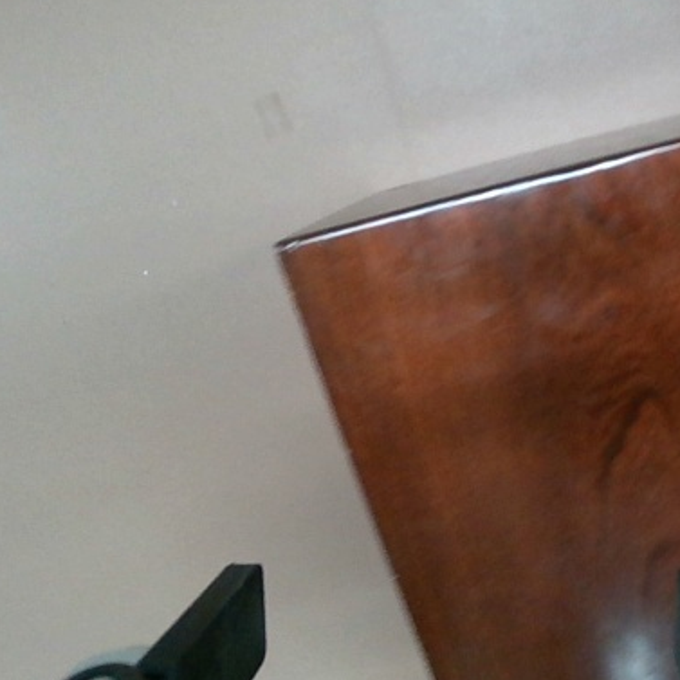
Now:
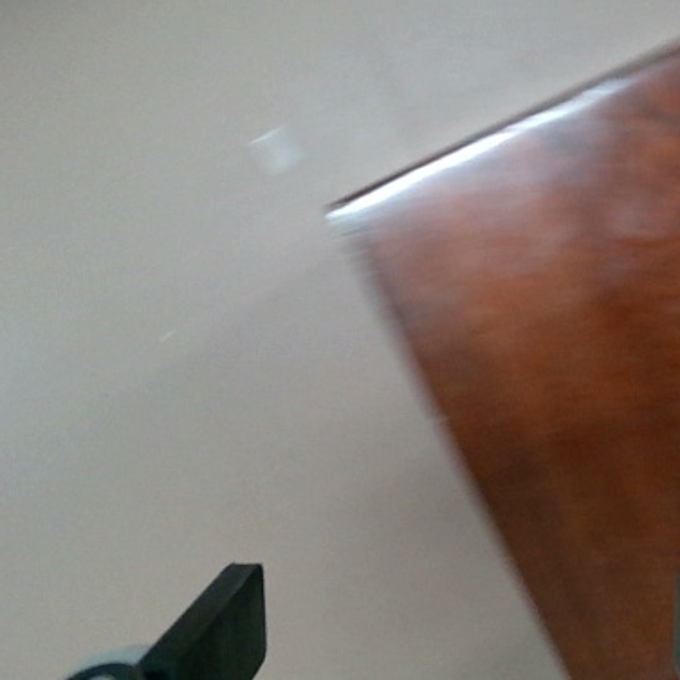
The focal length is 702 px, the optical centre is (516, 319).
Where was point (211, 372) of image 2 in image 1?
[184, 314]
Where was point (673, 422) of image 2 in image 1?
[561, 496]
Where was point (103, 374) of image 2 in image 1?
[84, 296]
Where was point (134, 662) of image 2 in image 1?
on the gripper
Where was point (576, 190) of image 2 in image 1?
[506, 273]
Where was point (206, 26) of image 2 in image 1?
out of view
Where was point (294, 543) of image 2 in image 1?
[242, 478]
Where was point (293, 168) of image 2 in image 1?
[283, 136]
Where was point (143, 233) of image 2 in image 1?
[133, 173]
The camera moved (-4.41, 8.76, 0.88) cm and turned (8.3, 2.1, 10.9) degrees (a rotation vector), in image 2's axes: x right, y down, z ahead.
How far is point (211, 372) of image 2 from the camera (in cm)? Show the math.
In image 1: (184, 314)
Lens distortion: small
With the camera's turn undone = (184, 314) rotated by (-8.3, -2.1, -10.9) degrees = (161, 485)
Shift in y = 485 - 372 = 113 px
Pixels from centre = 485 - 319 = 166 px
Depth = (focal length × move down - pixels from centre × move ahead) / shift = (702 × 8.76 - 166 × 0.88) / 113 = (6149.52 - 146.08) / 113 = 6003.44 / 113 = 53.1 cm
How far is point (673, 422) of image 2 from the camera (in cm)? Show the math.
In image 1: (561, 496)
Lens distortion: small
With the camera's turn undone = (561, 496) rotated by (-8.3, -2.1, -10.9) degrees = (581, 598)
Shift in y = 598 - 422 = 176 px
Pixels from centre = 598 - 319 = 279 px
Depth = (focal length × move down - pixels from centre × move ahead) / shift = (702 × 8.76 - 279 × 0.88) / 176 = (6149.52 - 245.52) / 176 = 5904 / 176 = 33.5 cm
